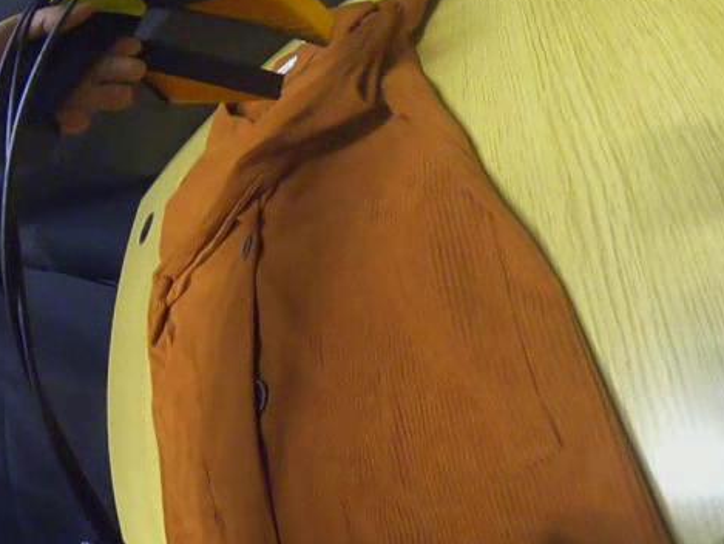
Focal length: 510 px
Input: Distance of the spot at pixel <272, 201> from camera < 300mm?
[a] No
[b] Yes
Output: [a] No
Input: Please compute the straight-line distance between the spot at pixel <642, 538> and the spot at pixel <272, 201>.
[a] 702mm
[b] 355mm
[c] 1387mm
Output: [b] 355mm
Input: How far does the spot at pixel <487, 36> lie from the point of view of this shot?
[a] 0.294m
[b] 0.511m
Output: [a] 0.294m
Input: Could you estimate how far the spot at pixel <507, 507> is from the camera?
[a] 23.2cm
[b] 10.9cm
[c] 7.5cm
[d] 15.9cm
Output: [d] 15.9cm
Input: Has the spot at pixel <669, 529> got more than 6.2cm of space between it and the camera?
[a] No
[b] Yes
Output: [b] Yes
